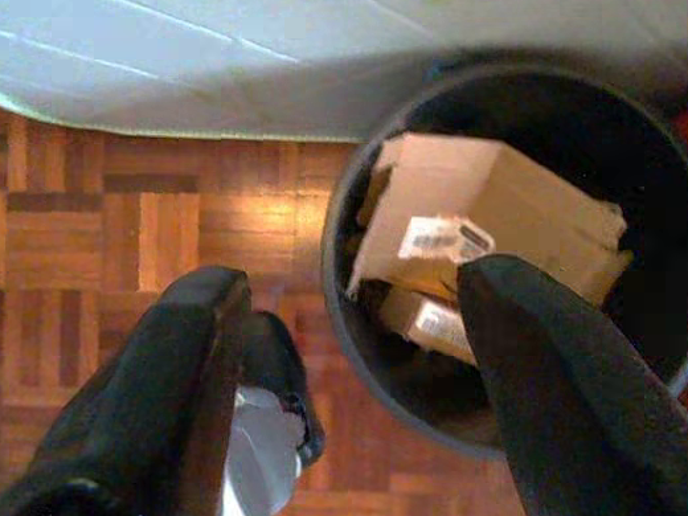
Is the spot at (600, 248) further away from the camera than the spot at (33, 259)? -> No
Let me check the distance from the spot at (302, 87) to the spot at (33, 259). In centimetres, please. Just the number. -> 46.6
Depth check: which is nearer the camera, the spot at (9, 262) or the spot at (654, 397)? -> spot at (654, 397)
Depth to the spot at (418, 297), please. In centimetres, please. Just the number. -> 46.9
